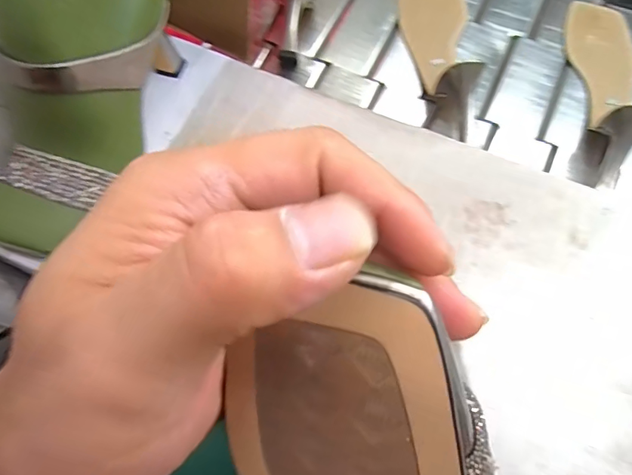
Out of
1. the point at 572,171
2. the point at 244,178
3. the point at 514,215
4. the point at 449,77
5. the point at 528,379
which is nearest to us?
the point at 244,178

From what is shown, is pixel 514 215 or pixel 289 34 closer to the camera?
pixel 514 215

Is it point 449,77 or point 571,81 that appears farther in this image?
point 571,81

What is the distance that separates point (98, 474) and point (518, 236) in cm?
34.2

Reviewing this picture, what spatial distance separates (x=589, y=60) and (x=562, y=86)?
1.93 inches

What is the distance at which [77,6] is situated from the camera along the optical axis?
0.989 feet

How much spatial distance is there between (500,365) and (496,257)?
0.084 m

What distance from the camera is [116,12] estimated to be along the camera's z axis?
324 millimetres

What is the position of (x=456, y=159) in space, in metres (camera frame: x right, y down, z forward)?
(0.122, -0.068, 0.389)

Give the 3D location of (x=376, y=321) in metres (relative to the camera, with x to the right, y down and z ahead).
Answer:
(0.015, 0.021, 0.114)

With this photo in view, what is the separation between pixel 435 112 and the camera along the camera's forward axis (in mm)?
478

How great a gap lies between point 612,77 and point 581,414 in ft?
1.213

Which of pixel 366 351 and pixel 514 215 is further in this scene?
pixel 514 215

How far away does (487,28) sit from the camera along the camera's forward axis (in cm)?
51.2

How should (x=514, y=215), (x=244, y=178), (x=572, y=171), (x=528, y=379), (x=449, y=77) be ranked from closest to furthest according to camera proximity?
(x=244, y=178), (x=528, y=379), (x=514, y=215), (x=449, y=77), (x=572, y=171)

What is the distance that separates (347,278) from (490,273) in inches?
11.44

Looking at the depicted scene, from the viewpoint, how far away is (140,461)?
9.6cm

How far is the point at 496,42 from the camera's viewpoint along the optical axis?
0.504 meters

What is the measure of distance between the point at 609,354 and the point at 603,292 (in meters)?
0.047

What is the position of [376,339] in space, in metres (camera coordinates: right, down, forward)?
(0.016, 0.026, 0.115)

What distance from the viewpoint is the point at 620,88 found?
0.474 metres

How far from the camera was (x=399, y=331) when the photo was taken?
113mm

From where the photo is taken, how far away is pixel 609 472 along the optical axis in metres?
0.293
